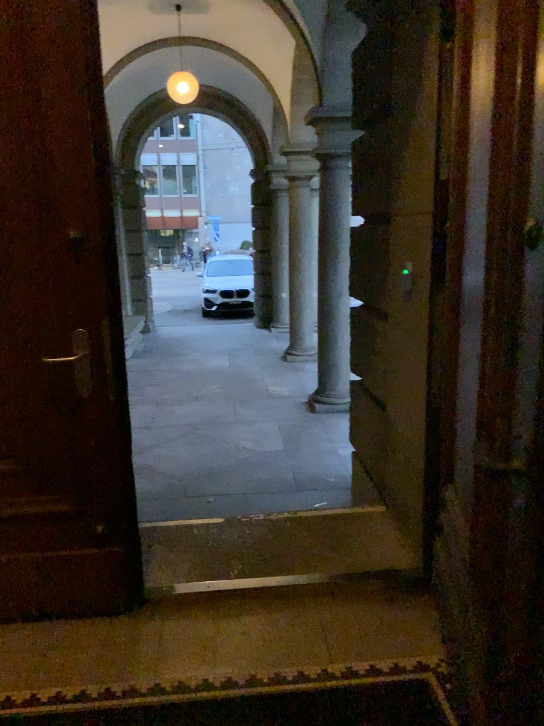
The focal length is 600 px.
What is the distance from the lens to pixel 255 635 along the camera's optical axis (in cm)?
218

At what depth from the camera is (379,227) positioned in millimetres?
3139

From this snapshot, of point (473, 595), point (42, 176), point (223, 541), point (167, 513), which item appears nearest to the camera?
point (473, 595)

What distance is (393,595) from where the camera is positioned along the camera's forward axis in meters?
2.38

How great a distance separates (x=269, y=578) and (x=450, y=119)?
1851 mm

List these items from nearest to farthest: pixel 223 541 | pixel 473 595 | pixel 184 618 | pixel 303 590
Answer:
1. pixel 473 595
2. pixel 184 618
3. pixel 303 590
4. pixel 223 541

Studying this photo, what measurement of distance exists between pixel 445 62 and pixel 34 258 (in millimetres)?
1538

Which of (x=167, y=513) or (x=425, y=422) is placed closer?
(x=425, y=422)

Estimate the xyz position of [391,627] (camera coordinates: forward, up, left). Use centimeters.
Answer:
(220, -100, -44)

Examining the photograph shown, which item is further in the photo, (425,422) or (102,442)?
(425,422)

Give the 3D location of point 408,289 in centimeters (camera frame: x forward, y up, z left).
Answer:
(262, 29, -60)

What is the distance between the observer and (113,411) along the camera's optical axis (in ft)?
7.15

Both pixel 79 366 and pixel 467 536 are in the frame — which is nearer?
pixel 467 536

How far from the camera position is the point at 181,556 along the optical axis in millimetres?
2613

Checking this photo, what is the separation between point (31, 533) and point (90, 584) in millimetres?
300

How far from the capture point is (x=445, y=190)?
2.11 meters

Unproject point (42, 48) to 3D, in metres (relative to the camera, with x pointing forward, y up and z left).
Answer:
(1.91, 0.98, 0.73)

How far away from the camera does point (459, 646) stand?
1.77m

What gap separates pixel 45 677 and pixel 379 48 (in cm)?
318

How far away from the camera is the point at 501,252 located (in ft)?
3.88

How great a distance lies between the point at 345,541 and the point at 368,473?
1164 millimetres

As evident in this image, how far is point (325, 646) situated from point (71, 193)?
1.79m

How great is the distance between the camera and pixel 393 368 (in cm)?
289
